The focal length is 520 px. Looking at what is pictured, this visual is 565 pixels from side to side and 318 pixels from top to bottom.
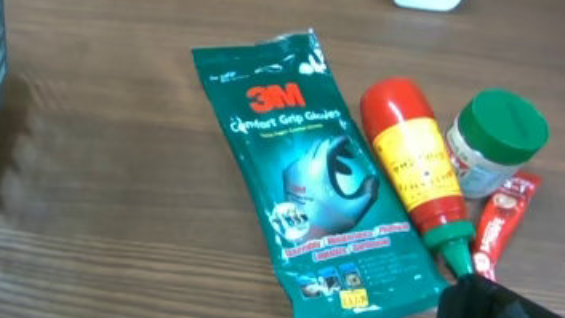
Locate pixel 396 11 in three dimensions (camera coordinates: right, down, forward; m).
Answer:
(0.138, -0.183, 0.657)

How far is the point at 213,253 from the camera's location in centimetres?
41.5

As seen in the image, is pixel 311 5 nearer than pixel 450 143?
No

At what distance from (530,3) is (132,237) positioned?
62.2 centimetres

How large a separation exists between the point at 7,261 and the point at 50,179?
7.5 centimetres

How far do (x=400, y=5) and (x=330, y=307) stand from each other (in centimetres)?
42.2

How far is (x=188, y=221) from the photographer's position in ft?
1.39

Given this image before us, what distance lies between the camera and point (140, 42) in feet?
1.72

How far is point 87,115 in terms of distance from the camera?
456 mm

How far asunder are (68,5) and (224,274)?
340mm

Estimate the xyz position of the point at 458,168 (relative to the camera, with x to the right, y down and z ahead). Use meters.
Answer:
(0.151, 0.007, 0.484)

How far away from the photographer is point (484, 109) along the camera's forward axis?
1.513 ft

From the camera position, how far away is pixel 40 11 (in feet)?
1.69

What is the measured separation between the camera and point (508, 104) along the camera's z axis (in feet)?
1.55

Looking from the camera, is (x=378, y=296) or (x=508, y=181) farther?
(x=508, y=181)

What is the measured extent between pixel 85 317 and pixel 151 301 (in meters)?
0.05

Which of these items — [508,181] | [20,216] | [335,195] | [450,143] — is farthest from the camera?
[508,181]

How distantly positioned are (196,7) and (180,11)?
2.1cm

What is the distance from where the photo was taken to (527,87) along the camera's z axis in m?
0.63

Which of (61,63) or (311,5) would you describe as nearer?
(61,63)

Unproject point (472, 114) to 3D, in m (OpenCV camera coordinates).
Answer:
(0.156, -0.038, 0.458)

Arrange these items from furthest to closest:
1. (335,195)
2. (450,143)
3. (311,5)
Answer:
(311,5) > (450,143) > (335,195)

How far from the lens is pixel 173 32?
0.55 metres
